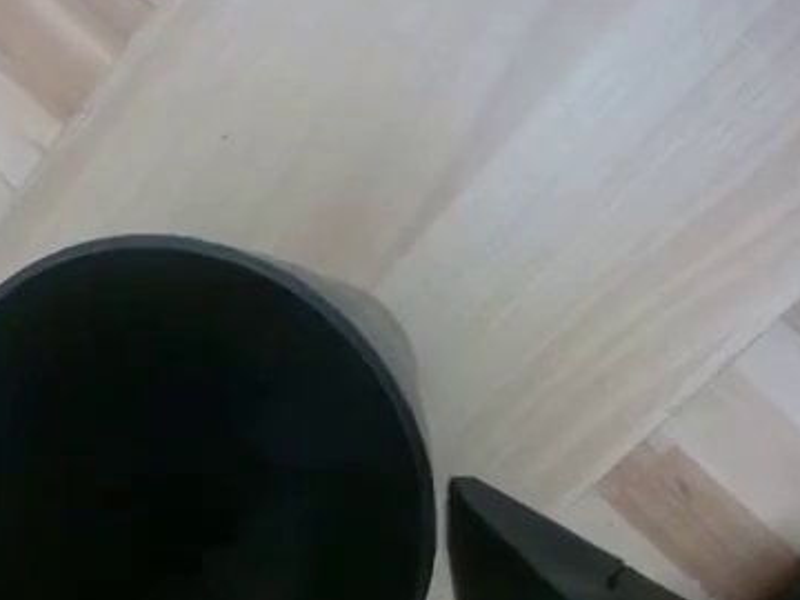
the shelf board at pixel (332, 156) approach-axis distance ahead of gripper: 5 in
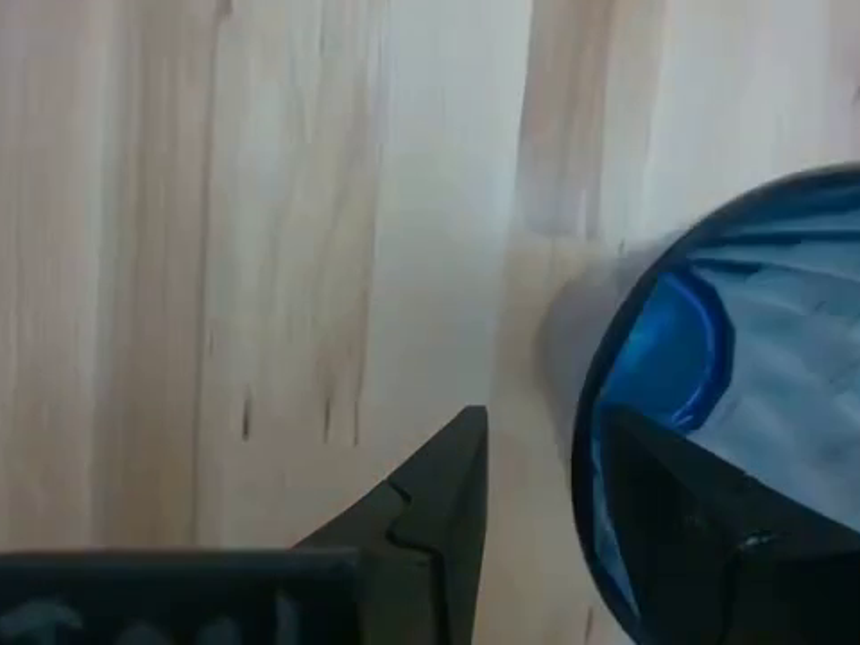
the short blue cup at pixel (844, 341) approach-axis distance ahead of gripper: 4 in
